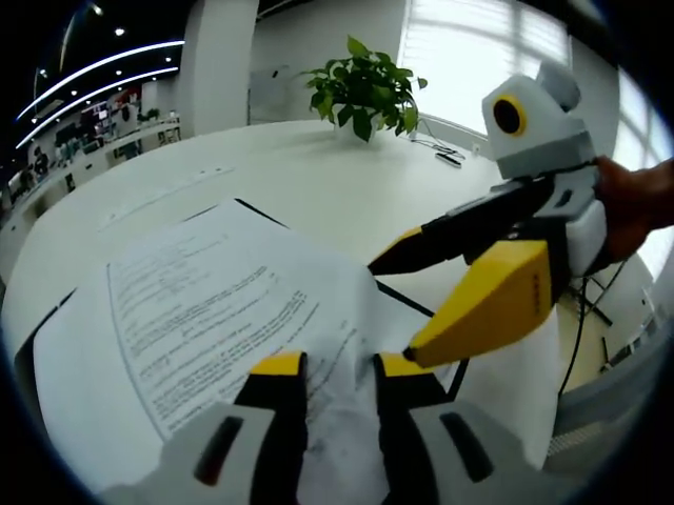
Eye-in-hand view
* **3D distance between pixel 444,183 and pixel 257,121:** 336.2cm
* **depth of pixel 218,94:** 178.5cm
* **farthest of pixel 209,254 and pixel 425,153:** pixel 425,153
* **farther target (pixel 257,121, pixel 219,381):** pixel 257,121
* **pixel 375,203 depth:** 31.4cm
